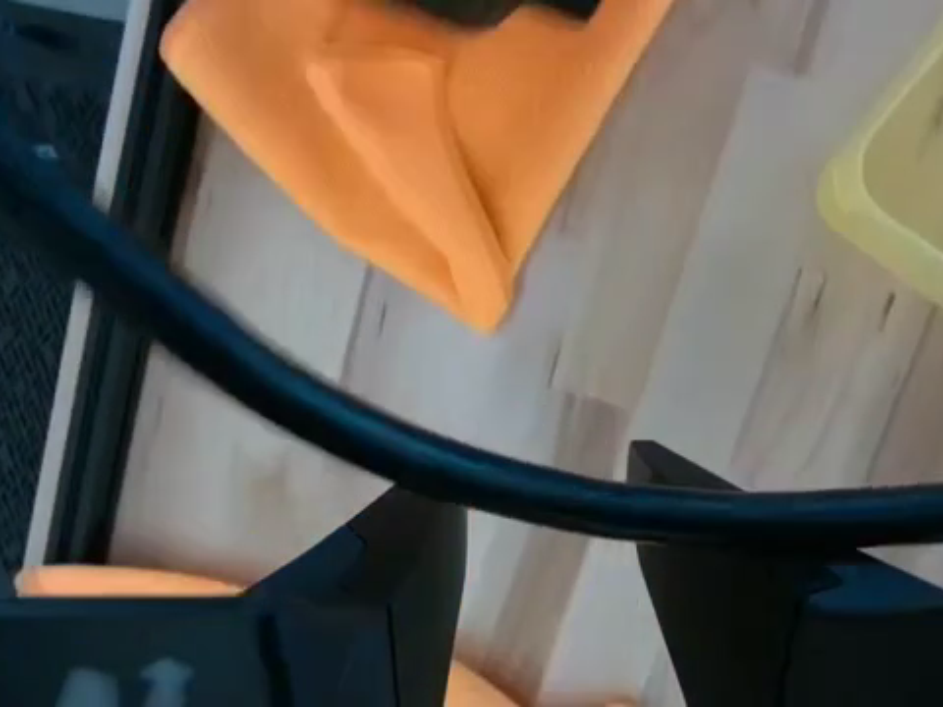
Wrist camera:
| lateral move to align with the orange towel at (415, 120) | 4cm to the left |
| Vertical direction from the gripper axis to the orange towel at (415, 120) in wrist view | up |
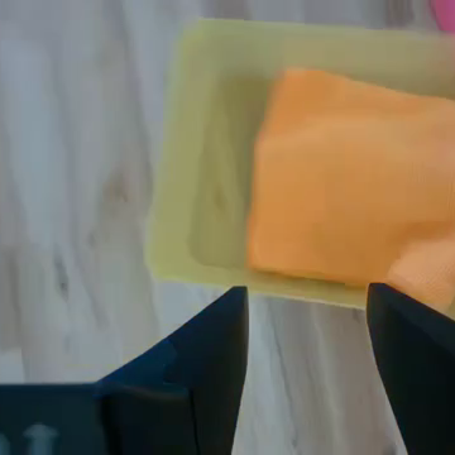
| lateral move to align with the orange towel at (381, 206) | 7cm to the right |
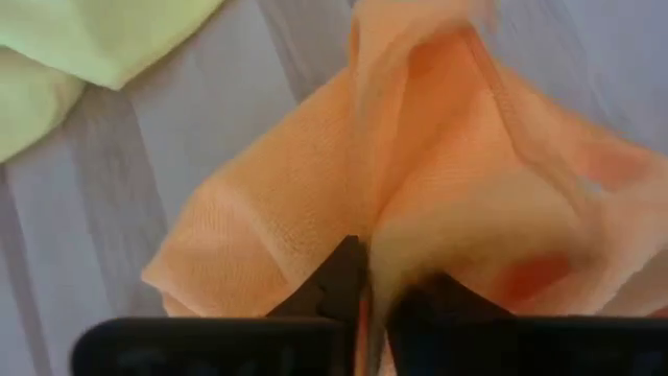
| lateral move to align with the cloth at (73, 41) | 14cm to the left |
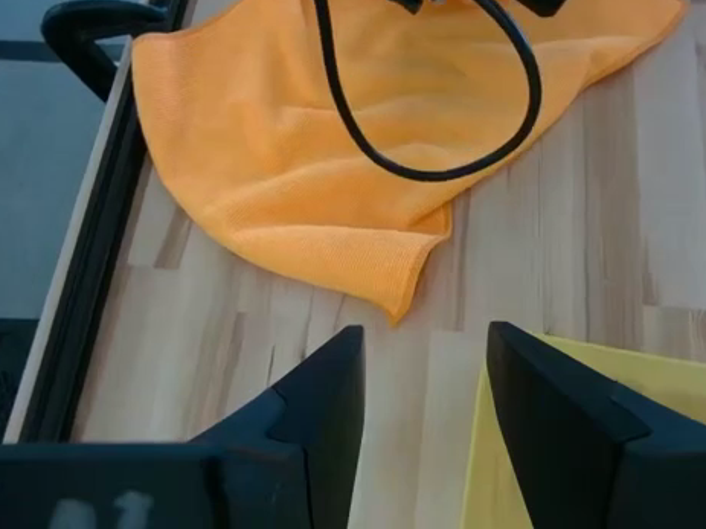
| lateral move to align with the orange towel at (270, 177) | 9cm to the left |
